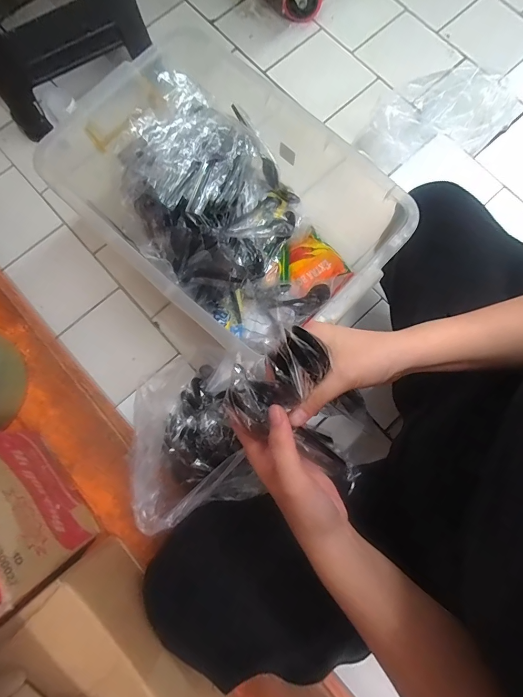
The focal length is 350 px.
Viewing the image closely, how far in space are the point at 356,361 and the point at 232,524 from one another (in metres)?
0.34

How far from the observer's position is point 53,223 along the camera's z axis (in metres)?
0.78

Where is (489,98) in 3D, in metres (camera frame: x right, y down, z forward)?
(0.498, -0.547, 0.771)

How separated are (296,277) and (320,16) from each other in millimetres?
721

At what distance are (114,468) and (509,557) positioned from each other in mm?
515

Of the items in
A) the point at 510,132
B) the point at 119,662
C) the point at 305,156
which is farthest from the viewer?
the point at 510,132

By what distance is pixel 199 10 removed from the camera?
0.88m

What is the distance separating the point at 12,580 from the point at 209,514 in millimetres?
238

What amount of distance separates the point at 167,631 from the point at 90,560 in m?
0.13

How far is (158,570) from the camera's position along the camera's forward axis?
0.45 metres

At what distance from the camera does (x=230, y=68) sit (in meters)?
0.55

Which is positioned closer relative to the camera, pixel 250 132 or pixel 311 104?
pixel 250 132

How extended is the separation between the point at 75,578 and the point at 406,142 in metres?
0.92

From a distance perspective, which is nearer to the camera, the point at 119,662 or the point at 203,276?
the point at 119,662

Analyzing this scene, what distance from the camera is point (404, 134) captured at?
0.72 meters

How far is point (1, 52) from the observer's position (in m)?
0.65

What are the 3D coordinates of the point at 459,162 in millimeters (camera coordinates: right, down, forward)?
(456, -428, 811)

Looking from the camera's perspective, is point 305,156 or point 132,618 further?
point 305,156

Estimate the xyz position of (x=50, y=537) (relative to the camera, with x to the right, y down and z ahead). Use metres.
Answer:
(-0.247, 0.221, 0.412)

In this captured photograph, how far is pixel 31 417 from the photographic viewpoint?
57.1 cm

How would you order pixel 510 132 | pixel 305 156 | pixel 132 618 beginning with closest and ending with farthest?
pixel 132 618, pixel 305 156, pixel 510 132

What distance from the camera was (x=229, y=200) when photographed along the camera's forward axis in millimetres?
606

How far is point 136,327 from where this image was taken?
29.62 inches
